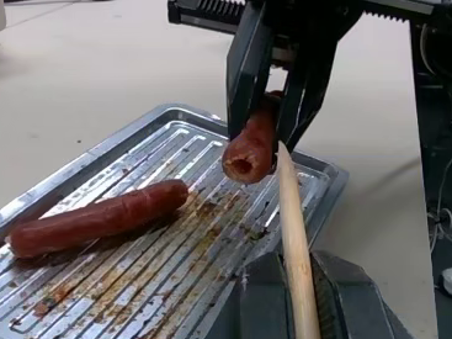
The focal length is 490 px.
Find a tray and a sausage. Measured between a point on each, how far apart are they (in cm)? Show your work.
Tray: at (96, 328), depth ≈ 18.6 cm
Sausage: at (118, 215), depth ≈ 22.5 cm
Gap across the image ≈ 4.6 cm
Depth gap = 22.5 − 18.6 = 3.9 cm
Distance = √(gap across the image² + depth gap²) = √(4.6² + 3.9²) = 6.0 cm
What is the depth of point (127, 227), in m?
0.23
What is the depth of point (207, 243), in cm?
23.9
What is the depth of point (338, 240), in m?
0.25
